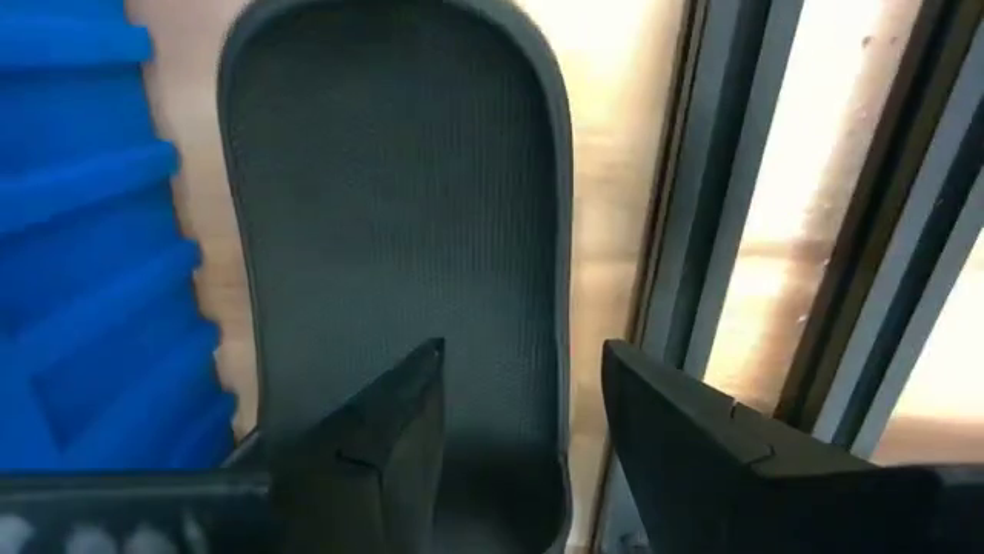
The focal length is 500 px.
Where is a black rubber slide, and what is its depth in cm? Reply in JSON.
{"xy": [394, 116], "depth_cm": 11.9}
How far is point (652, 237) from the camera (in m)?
0.149
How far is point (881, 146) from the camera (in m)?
0.130
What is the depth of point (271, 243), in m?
0.137
